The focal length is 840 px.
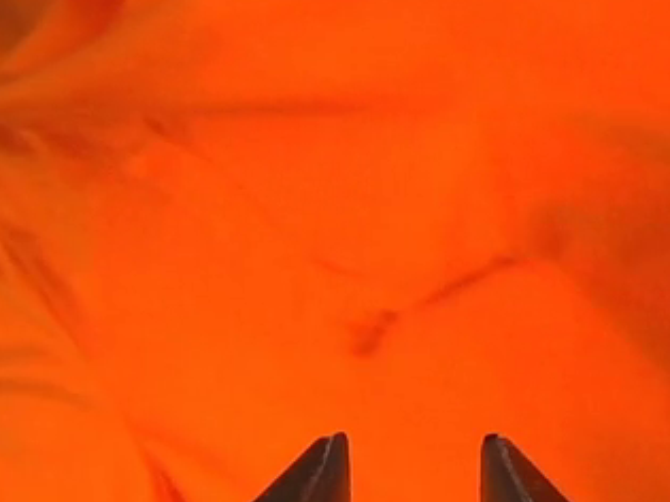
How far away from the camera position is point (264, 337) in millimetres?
265

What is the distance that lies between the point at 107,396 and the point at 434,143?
193 millimetres

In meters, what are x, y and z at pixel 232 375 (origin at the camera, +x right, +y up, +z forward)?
(-0.034, -0.042, 0.281)

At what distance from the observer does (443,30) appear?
19.2cm

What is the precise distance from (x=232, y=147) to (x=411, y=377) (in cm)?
8.3

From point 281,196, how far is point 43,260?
5.52 inches

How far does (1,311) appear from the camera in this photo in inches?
14.59

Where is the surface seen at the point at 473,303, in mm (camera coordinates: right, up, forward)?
(35, -13, 207)

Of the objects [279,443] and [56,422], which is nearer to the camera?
[279,443]

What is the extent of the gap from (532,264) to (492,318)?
0.064ft

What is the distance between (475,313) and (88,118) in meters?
0.153

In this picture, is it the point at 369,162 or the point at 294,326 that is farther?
the point at 294,326

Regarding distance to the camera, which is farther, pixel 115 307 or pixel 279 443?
pixel 115 307

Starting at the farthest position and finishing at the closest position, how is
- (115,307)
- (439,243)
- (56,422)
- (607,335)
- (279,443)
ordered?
1. (56,422)
2. (115,307)
3. (279,443)
4. (439,243)
5. (607,335)

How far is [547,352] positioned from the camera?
196 millimetres

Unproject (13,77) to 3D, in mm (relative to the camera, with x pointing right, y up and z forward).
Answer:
(-107, 57, 301)

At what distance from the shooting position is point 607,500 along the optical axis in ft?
0.636

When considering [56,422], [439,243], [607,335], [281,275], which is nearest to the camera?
[607,335]

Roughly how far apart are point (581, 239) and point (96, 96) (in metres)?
0.167

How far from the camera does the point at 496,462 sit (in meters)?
0.127

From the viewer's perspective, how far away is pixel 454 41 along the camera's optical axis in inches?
7.51

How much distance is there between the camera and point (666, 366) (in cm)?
17.5

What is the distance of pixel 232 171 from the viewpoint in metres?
0.252
